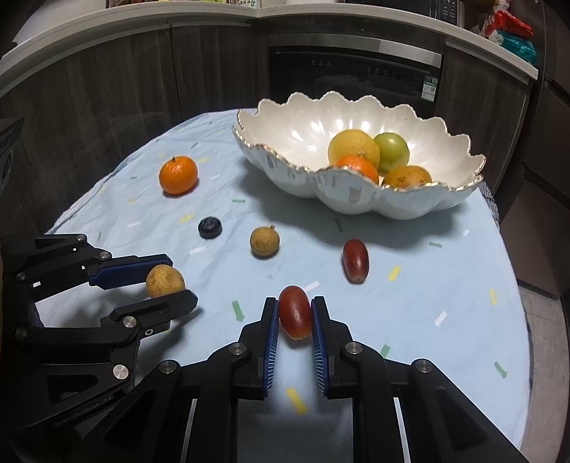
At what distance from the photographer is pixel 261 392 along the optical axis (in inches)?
2.43

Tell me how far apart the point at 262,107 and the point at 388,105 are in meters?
0.56

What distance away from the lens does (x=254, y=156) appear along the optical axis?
0.20 m

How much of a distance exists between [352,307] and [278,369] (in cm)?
6.2

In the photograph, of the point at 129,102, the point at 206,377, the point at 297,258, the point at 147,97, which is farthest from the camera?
the point at 147,97

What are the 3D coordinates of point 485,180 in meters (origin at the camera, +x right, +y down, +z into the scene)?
(0.718, -0.197, 0.590)

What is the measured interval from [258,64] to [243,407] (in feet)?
3.10

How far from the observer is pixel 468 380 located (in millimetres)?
87

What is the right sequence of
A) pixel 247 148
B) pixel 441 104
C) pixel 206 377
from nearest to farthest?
pixel 206 377, pixel 247 148, pixel 441 104

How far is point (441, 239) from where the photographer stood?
0.584ft

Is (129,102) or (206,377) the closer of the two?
(206,377)

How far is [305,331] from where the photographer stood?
10.9cm

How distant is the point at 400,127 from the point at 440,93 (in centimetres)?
46.2

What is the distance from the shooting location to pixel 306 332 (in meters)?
0.11

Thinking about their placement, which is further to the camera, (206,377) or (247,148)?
(247,148)

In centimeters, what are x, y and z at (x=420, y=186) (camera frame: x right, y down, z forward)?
(8.6, -3.0, 12.9)

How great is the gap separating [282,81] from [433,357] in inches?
35.10

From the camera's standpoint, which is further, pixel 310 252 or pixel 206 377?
pixel 310 252

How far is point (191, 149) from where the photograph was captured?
0.33 metres

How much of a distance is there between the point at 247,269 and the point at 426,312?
0.436ft

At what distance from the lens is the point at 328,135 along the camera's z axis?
1.078 feet

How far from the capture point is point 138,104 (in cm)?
38.8

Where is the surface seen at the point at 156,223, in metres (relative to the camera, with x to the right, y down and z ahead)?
(-0.129, -0.009, 0.208)
